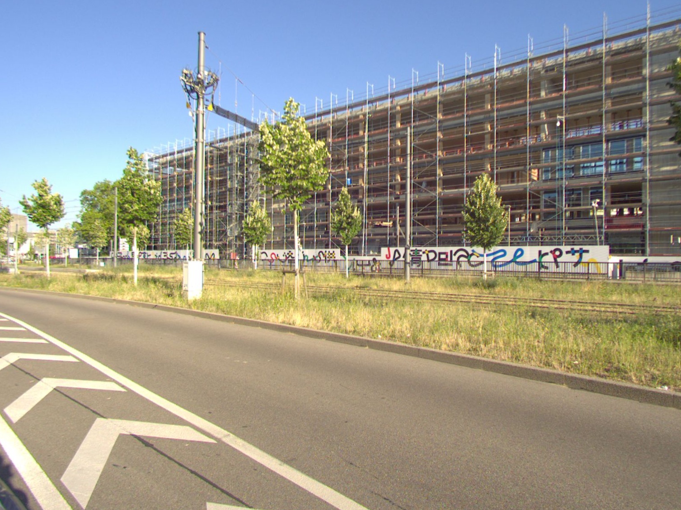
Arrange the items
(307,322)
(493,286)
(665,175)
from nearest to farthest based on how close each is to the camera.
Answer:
(307,322) < (493,286) < (665,175)

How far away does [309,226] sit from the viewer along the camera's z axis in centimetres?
5960

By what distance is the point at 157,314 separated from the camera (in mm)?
11978

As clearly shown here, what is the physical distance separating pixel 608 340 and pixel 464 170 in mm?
39910

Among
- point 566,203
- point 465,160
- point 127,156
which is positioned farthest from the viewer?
point 465,160

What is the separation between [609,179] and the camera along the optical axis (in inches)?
1549

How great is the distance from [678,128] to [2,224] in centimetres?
3858

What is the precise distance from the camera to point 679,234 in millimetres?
36117

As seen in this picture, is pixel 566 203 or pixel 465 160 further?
pixel 465 160

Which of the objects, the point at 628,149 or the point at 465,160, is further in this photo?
the point at 465,160

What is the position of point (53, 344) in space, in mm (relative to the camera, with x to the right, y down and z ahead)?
(-4965, 1500, 7794)

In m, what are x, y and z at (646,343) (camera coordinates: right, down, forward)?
(4.94, 1.38, 7.28)

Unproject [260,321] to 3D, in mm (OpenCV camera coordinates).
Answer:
(-1673, 1344, 9382)

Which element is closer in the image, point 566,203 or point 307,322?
point 307,322

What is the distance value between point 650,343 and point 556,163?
127 feet

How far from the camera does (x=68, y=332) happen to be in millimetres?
9197

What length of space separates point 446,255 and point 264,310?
104 feet

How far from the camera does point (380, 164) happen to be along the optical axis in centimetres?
5472

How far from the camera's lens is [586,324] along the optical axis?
10668mm

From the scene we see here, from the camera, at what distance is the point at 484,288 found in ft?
77.6

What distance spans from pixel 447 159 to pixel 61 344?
1720 inches

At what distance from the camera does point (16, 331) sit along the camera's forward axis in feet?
30.5

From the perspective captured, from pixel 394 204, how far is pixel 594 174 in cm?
2063
